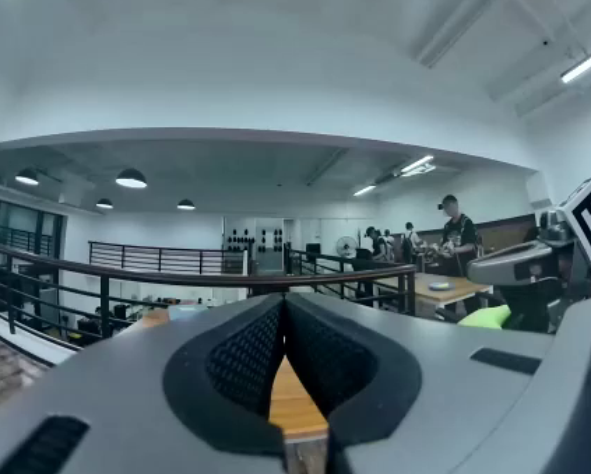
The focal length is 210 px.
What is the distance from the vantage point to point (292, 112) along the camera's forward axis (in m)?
1.55

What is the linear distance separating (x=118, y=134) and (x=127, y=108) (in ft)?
0.82

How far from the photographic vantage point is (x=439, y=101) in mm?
1945

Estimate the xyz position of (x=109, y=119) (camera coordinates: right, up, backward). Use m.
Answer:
(-1.585, 0.922, -1.215)

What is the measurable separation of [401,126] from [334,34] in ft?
4.26

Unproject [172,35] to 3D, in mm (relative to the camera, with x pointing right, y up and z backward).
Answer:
(-1232, 1964, -1294)

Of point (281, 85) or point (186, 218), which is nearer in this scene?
point (281, 85)

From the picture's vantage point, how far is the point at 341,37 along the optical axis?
1.67 meters

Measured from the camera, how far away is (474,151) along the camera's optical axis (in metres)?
2.02

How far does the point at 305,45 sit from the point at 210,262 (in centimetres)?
663.9

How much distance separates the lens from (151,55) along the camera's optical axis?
126.5 cm

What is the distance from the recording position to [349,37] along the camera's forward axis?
5.561 feet

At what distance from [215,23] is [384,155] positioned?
4.74 m

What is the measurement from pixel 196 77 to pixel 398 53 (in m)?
2.38

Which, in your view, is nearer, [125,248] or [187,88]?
[187,88]

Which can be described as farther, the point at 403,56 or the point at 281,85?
the point at 403,56

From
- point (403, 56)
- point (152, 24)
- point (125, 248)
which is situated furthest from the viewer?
point (125, 248)

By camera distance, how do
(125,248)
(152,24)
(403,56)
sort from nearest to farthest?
1. (152,24)
2. (403,56)
3. (125,248)

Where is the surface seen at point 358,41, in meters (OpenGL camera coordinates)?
(0.779, 2.165, -1.718)

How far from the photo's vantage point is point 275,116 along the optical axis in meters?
1.52

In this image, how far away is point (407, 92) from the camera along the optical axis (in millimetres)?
1838

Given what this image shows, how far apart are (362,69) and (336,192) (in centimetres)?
512.2

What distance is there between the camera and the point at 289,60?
5.094ft
